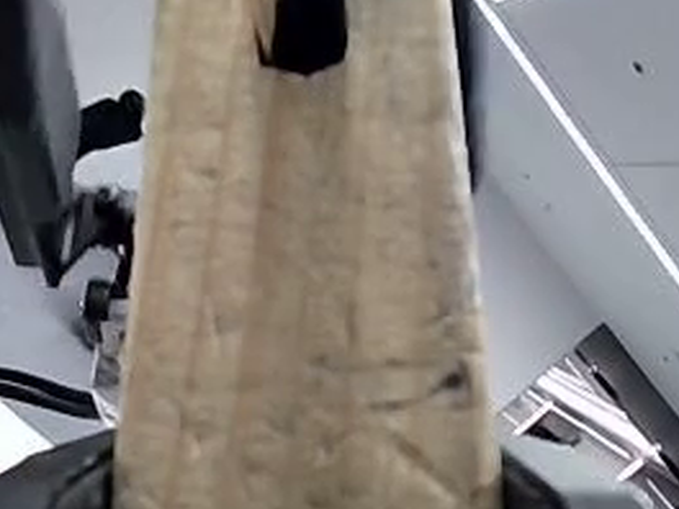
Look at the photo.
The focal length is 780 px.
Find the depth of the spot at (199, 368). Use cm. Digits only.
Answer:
8.2
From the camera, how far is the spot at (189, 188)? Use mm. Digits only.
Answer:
95
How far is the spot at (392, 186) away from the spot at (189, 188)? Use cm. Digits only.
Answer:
2.4
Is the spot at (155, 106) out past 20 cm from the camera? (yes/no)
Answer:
No
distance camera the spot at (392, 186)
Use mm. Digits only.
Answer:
94
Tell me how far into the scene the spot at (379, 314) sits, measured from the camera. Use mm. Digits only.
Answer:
85
